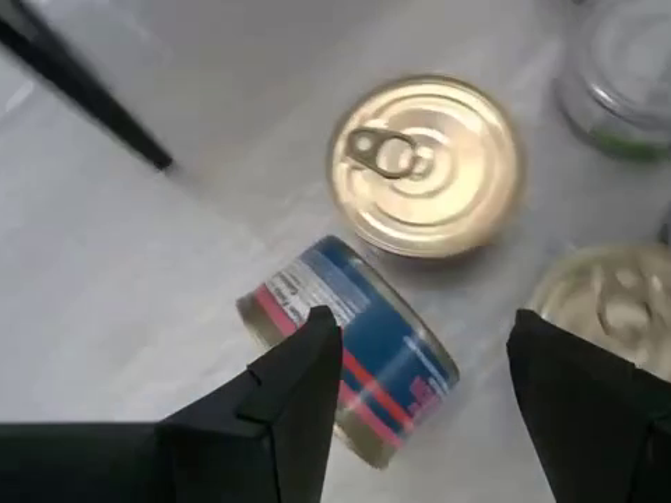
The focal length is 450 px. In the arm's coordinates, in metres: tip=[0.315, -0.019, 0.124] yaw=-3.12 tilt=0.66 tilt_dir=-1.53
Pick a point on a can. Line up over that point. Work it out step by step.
Can: at (425, 169)
Where the gripper would land: (415, 352)
Gap right in the image ≈ 0.009 m
Gap up in the image ≈ 0.084 m
Image right, in the arm's axes = (cos(yaw), sin(yaw)) = (cos(-3.12), sin(-3.12)) = (-1.000, -0.022)
Image up, in the arm's axes = (-sin(yaw), cos(yaw)) = (0.022, -1.000)
Move = gap right · image right + gap up · image up = 0.009 · (-1.000, -0.022) + 0.084 · (0.022, -1.000) = (-0.007, -0.084) m
Target = tip + move = (0.315, -0.019) + (-0.007, -0.084) = (0.308, -0.103) m
Length of the move = √((-0.007)² + (-0.084)²) = 0.084 m
Lined up before moving (within 0.02 m)? 0.084 ≥ 0.02, so no
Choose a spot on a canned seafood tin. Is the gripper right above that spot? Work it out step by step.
Canned seafood tin: at (400, 370)
Where the gripper would land: (415, 352)
Gap right in the image ≈ -0.005 m
Gap up in the image ≈ -0.006 m
Image right, in the arm's axes = (cos(yaw), sin(yaw)) = (cos(-3.12), sin(-3.12)) = (-1.000, -0.022)
Image up, in the arm's axes = (-sin(yaw), cos(yaw)) = (0.022, -1.000)
Move = gap right · image right + gap up · image up = -0.005 · (-1.000, -0.022) + (-0.006) · (0.022, -1.000) = (0.005, 0.006) m
Target = tip + move = (0.315, -0.019) + (0.005, 0.006) = (0.320, -0.013) m
Length of the move = √(0.005² + 0.006²) = 0.008 m
Lined up (within 0.02 m)? 0.008 < 0.02, so yes
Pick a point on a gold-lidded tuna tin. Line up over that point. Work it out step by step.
Gold-lidded tuna tin: at (631, 295)
Where the gripper would land: (415, 352)
Gap right in the image ≈ 0.090 m
Gap up in the image ≈ 0.024 m
Image right, in the arm's axes = (cos(yaw), sin(yaw)) = (cos(-3.12), sin(-3.12)) = (-1.000, -0.022)
Image up, in the arm's axes = (-sin(yaw), cos(yaw)) = (0.022, -1.000)
Move = gap right · image right + gap up · image up = 0.090 · (-1.000, -0.022) + 0.024 · (0.022, -1.000) = (-0.089, -0.026) m
Target = tip + move = (0.315, -0.019) + (-0.089, -0.026) = (0.226, -0.045) m
Length of the move = √((-0.089)² + (-0.026)²) = 0.093 m
Lined up before moving (within 0.02 m)? 0.093 ≥ 0.02, so no
